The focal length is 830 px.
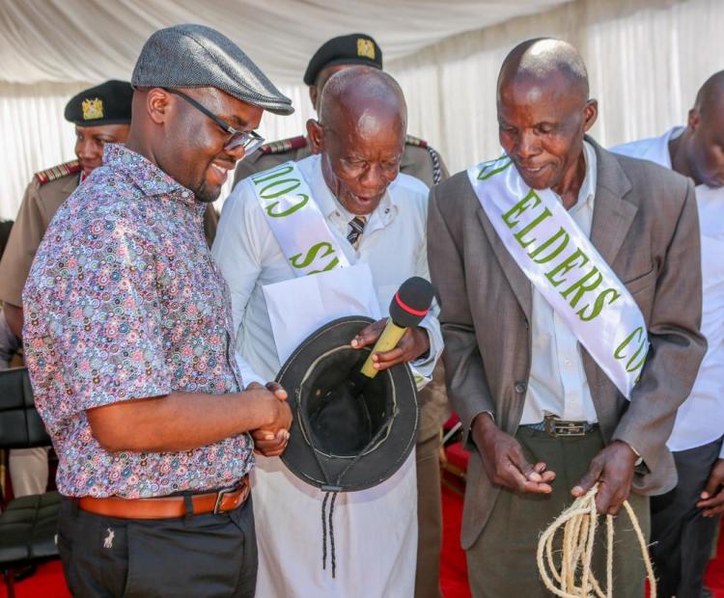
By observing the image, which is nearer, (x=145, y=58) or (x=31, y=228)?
(x=145, y=58)

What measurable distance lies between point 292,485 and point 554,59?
1.38 meters

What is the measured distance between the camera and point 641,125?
223 inches

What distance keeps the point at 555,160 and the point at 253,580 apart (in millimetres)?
1247

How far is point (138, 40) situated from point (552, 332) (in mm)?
5254

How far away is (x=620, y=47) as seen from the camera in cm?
568

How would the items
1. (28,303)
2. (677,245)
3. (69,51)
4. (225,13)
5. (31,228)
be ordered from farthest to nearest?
1. (69,51)
2. (225,13)
3. (31,228)
4. (677,245)
5. (28,303)

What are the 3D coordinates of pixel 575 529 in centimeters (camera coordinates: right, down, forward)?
(48, 52, 186)

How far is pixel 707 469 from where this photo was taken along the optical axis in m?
2.74

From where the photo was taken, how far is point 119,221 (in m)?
1.51

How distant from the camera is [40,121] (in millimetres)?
9375

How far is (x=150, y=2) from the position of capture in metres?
5.51

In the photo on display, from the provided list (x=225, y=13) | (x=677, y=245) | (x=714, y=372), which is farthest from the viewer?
(x=225, y=13)

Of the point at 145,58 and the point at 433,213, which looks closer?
the point at 145,58

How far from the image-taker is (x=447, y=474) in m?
5.13

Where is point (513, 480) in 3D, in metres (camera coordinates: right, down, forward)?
(0.36, 0.44, 2.00)

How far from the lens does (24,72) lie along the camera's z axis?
324 inches

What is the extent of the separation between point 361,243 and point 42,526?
6.04 feet

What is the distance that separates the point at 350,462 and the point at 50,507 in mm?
2088

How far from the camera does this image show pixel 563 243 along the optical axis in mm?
2150

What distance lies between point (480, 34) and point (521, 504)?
550 cm

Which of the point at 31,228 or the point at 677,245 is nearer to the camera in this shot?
the point at 677,245

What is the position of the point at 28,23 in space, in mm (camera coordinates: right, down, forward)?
(-2476, -2046, 6152)
